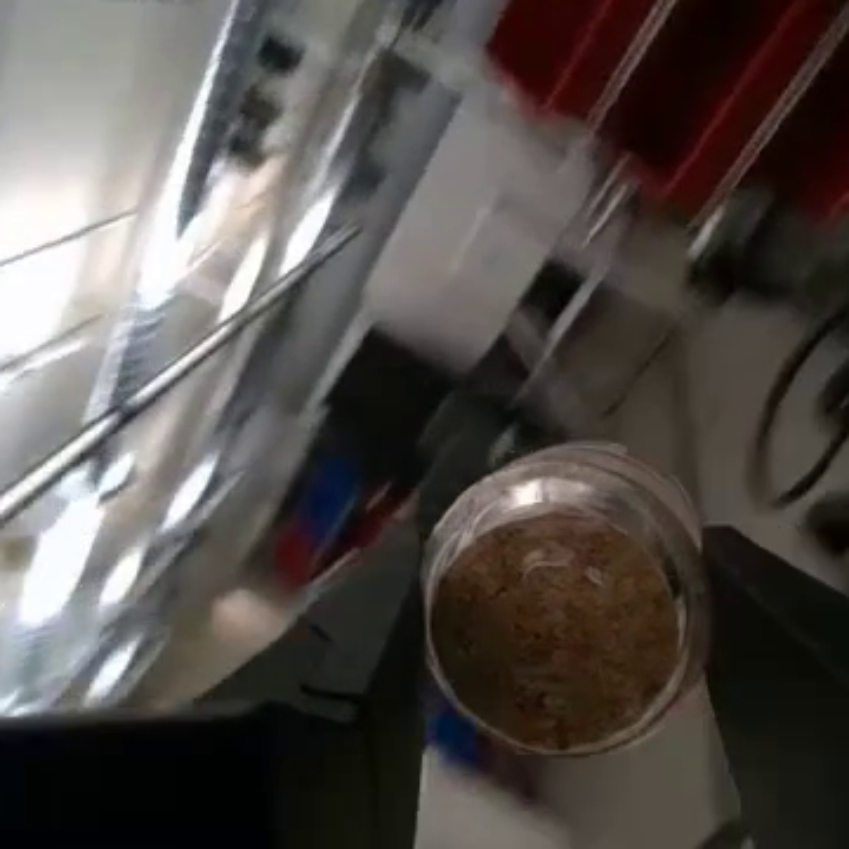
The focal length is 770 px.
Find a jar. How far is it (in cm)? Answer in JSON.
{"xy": [586, 479], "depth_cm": 9.0}
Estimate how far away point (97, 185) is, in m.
3.804
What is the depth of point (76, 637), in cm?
524.9
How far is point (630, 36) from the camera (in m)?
1.648
